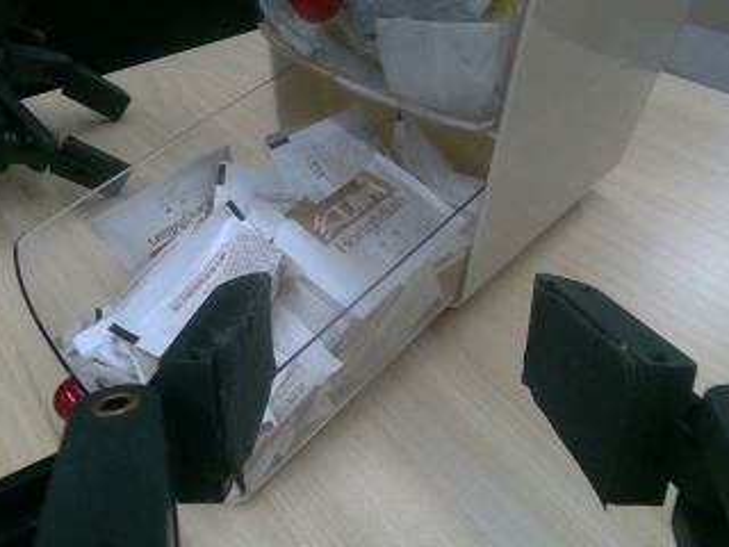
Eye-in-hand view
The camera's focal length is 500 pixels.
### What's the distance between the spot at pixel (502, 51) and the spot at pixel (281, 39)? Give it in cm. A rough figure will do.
approximately 10 centimeters

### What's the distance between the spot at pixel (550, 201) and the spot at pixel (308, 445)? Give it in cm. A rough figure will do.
approximately 16 centimeters

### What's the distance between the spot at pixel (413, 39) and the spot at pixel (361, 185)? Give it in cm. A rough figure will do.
approximately 7 centimeters

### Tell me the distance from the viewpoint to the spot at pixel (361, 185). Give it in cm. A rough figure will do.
approximately 21 centimeters

